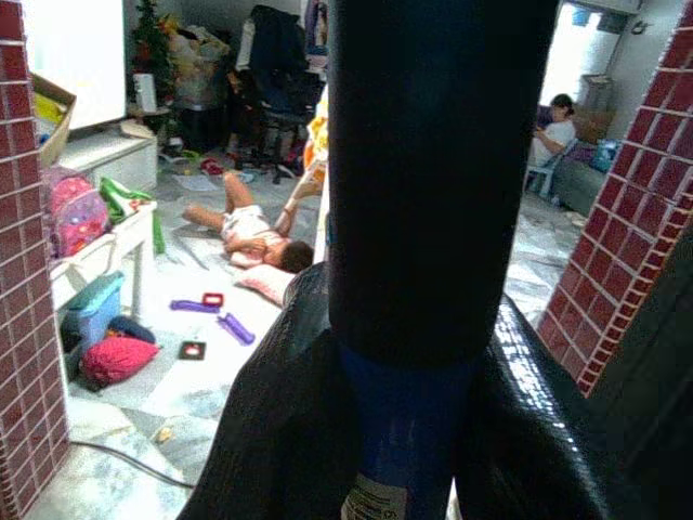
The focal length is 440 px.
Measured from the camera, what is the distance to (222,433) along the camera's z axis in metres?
0.06

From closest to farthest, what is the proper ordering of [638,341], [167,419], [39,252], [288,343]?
[288,343]
[638,341]
[39,252]
[167,419]

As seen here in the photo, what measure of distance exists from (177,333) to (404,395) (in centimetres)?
140.8

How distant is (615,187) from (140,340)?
1.19 m

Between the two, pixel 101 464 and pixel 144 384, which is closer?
pixel 101 464

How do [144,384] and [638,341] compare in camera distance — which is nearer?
[638,341]

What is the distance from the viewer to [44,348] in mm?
782

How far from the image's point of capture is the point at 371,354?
0.06 metres

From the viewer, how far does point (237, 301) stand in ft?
5.11

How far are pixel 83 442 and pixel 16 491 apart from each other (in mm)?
181

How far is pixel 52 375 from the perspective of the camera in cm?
82.0

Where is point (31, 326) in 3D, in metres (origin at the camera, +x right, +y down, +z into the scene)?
(-0.536, 0.121, 0.735)

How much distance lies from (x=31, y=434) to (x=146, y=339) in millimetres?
460

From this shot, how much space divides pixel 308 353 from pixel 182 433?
3.693 feet

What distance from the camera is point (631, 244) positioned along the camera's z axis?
1.971ft

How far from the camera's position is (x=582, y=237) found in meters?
0.71

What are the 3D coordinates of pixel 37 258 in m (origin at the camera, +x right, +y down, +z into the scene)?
(-0.512, 0.006, 0.714)

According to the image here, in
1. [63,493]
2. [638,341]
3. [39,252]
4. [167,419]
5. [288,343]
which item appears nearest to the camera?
[288,343]

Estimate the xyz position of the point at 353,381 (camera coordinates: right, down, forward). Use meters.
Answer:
(0.001, 0.018, 0.061)

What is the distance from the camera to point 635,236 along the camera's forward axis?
0.60 meters

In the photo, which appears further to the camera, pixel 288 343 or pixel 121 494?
pixel 121 494

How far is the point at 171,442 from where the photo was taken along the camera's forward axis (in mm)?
1009
